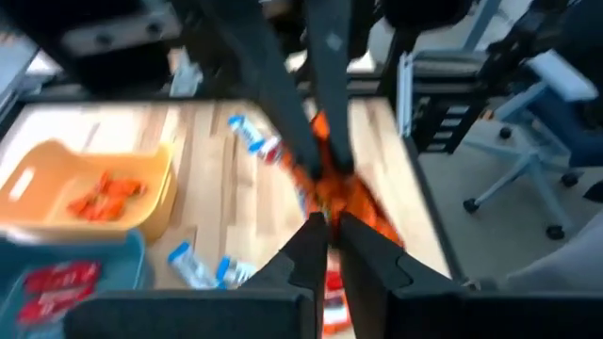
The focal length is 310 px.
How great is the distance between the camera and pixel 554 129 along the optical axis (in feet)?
3.559

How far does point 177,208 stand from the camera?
474 millimetres

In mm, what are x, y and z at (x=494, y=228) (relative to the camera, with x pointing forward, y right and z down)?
(1410, 886, 261)

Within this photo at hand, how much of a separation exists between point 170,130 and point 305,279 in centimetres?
57.6

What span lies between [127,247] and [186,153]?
0.640 feet

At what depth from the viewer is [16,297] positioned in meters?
0.382

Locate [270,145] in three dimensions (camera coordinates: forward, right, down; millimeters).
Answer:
(544, -59, -48)

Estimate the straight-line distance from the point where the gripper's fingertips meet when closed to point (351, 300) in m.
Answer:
0.031

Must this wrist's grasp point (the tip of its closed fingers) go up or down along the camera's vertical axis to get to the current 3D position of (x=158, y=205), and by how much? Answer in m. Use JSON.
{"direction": "down", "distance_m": 0.024}

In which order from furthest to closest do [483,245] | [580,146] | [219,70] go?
1. [483,245]
2. [580,146]
3. [219,70]

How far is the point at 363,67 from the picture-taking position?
2.315 feet

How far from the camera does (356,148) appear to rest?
566mm

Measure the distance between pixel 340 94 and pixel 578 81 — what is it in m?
1.196

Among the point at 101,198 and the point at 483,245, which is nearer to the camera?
the point at 101,198

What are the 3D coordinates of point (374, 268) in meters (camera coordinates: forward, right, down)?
(0.066, 0.015, 0.021)

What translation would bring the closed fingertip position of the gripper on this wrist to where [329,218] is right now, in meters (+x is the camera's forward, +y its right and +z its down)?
(-0.008, -0.002, -0.004)

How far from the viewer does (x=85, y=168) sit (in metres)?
0.481

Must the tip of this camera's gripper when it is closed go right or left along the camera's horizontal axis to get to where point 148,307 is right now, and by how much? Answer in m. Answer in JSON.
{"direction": "left", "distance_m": 0.028}

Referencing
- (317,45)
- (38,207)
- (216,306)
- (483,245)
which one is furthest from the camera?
(483,245)

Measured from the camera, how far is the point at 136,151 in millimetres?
536

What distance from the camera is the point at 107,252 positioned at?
0.404 metres

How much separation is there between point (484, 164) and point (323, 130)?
5.937ft

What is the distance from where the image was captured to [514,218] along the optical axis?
144.5cm

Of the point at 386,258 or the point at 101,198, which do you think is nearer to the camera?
the point at 386,258

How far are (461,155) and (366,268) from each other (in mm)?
1804

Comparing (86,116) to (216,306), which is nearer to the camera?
(216,306)

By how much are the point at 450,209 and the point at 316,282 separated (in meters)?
1.570
